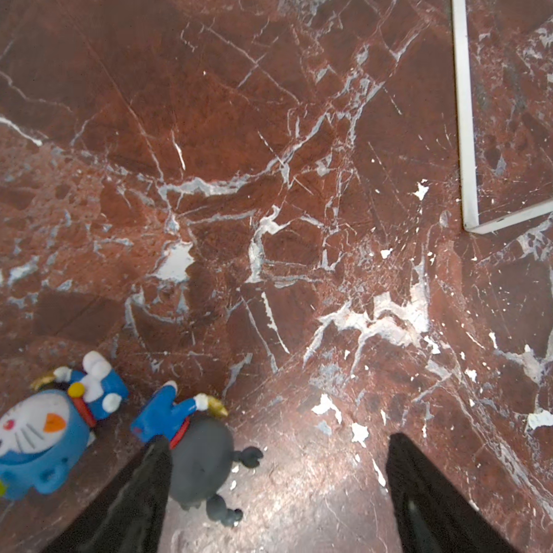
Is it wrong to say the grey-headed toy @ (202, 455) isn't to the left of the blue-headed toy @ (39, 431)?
No.
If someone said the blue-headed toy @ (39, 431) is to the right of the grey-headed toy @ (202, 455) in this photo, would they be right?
No.
